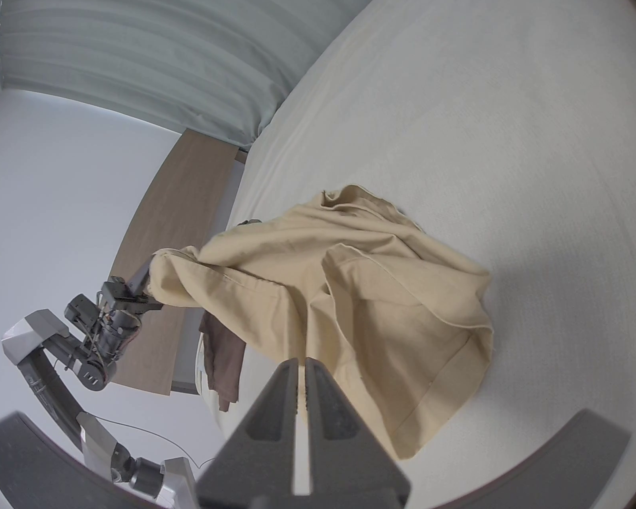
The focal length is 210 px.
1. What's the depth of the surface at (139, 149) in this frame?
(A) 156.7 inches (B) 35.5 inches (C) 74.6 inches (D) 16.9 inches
B
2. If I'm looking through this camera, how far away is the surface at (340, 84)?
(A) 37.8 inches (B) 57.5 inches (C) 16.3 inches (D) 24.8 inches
C
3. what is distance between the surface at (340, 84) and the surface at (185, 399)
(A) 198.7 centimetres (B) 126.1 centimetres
B
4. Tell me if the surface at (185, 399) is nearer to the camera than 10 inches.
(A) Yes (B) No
B
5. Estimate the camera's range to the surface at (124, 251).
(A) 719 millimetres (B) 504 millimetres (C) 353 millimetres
A
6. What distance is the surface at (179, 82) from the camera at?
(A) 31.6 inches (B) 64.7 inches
A
